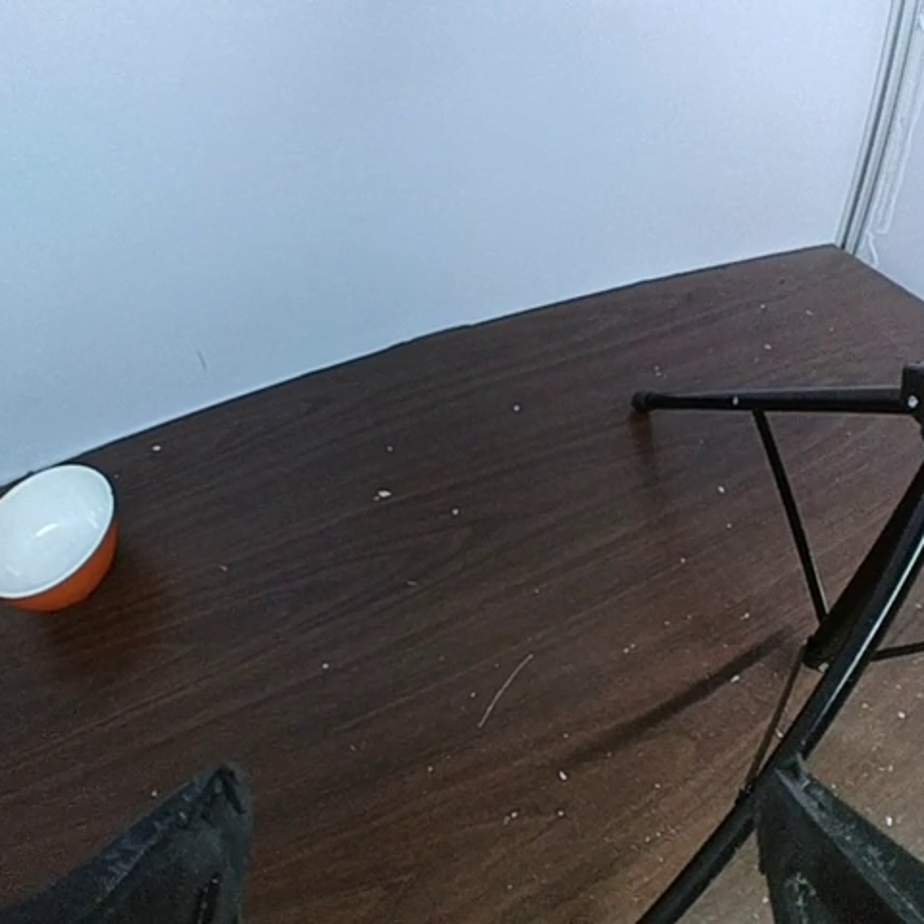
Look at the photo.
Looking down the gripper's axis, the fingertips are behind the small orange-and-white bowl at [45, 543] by 270 millimeters.
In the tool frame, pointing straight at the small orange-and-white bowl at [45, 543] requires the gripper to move down.
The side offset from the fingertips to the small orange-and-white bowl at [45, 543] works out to 337 millimeters to the left.
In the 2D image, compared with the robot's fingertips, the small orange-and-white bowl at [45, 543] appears higher.
